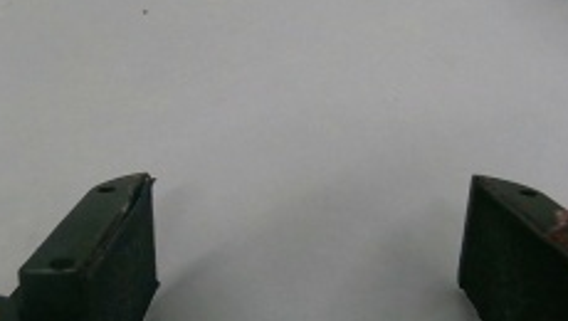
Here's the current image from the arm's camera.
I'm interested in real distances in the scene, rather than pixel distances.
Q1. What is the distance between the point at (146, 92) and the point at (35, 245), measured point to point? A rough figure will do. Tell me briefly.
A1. The distance is about 5 centimetres.

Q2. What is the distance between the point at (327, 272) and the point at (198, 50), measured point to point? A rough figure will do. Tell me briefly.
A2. The distance is about 7 centimetres.

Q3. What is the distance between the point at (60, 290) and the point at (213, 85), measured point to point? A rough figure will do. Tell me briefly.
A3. The distance is about 9 centimetres.

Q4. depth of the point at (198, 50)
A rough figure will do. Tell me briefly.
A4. I'd say 15 centimetres.

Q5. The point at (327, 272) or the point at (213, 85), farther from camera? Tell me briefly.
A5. That would be the point at (213, 85).

